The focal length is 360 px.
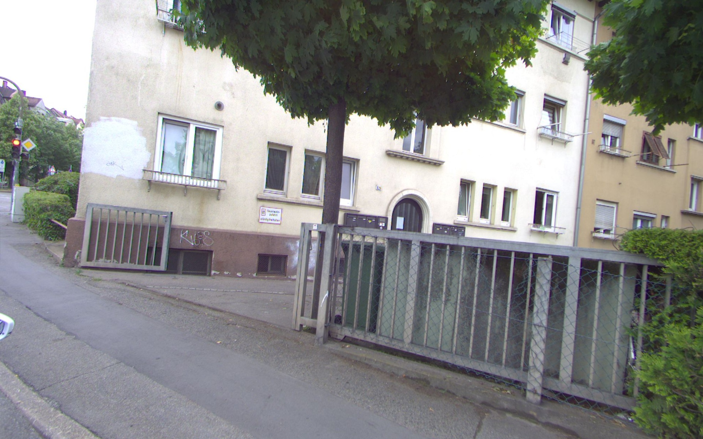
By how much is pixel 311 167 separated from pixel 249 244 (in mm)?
2557

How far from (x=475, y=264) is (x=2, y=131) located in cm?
6727

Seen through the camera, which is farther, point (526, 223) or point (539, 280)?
point (526, 223)

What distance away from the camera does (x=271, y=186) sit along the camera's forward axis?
823cm

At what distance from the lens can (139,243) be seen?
6786 millimetres

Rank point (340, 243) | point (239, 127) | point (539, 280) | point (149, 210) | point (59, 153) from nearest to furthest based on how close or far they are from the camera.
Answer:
point (539, 280), point (340, 243), point (149, 210), point (239, 127), point (59, 153)

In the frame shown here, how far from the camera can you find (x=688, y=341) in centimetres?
235

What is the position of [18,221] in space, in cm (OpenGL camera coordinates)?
(-1008, 22, -1088)

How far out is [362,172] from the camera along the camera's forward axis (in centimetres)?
893

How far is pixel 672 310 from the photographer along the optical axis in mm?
2514

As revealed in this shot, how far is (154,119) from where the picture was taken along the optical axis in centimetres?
699

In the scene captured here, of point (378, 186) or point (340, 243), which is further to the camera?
point (378, 186)

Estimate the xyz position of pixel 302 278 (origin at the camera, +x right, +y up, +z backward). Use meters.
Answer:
(-1.15, -1.10, -8.28)

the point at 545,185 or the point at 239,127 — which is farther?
the point at 545,185

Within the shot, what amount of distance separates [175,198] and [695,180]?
1963cm

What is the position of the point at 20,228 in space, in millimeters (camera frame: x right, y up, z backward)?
(-9113, 21, -9898)

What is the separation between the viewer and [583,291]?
9.42 feet

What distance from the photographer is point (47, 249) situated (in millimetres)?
7226

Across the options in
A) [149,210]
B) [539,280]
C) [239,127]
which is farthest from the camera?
[239,127]

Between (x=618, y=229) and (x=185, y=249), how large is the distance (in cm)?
1434

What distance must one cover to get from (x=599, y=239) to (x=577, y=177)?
7.85ft

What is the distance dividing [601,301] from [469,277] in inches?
40.0

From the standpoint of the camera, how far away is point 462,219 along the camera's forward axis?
10.5 metres
